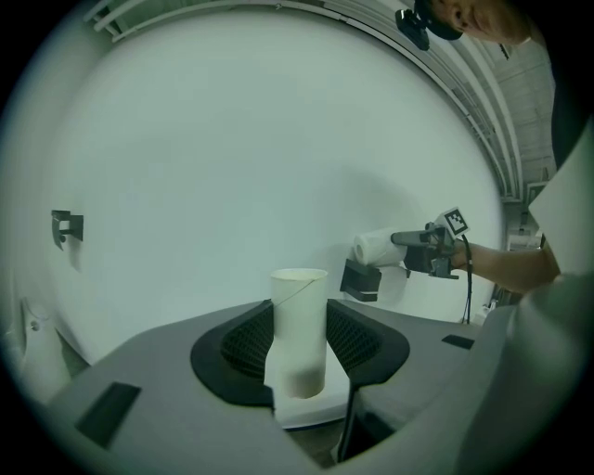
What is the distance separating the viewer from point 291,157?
348 millimetres

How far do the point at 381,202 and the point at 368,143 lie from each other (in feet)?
0.689

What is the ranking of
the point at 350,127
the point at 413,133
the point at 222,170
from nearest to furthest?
the point at 222,170 → the point at 350,127 → the point at 413,133

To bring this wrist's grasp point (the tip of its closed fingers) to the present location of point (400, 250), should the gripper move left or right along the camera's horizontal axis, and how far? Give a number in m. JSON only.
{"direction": "right", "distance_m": 0.235}

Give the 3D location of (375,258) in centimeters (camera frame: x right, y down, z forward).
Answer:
(18.3, 5.6, 30.5)

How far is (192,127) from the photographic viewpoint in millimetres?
282

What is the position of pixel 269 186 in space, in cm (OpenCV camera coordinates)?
(-7.2, -12.2, 34.1)

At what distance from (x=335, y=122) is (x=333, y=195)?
24.8 cm

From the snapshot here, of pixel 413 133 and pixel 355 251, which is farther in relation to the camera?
pixel 413 133

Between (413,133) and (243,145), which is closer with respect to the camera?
(243,145)

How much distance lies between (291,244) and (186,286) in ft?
1.028

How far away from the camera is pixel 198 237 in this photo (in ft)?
1.015

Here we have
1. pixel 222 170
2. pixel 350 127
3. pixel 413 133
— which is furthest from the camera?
pixel 413 133

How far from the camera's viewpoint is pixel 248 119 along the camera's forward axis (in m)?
0.315

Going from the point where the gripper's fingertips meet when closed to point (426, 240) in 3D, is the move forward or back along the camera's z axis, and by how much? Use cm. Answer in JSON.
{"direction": "forward", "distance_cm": 11.9}

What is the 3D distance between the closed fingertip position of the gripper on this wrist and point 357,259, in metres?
0.281

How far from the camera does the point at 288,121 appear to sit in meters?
0.339

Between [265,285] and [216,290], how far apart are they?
0.134 metres

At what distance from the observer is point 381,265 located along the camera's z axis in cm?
31.9

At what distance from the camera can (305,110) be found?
347 millimetres

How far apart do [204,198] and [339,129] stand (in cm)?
44.3

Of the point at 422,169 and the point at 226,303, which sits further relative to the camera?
the point at 422,169

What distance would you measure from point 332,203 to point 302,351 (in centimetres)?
35.2

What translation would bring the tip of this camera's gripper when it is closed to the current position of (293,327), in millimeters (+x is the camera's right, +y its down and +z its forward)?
(-11, 13, -20)

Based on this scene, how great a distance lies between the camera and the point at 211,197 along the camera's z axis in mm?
311

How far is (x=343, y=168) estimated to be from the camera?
1.251 ft

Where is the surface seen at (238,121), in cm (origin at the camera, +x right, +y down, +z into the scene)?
(-16.8, -31.8, 30.9)
